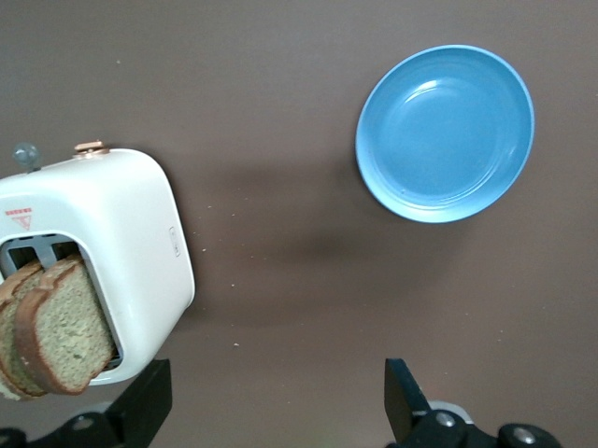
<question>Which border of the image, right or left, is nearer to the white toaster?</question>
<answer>left</answer>
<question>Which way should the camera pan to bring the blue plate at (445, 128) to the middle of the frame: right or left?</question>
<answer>right</answer>
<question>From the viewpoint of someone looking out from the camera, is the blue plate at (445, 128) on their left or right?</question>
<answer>right</answer>
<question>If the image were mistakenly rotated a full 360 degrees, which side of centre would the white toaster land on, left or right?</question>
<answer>left</answer>
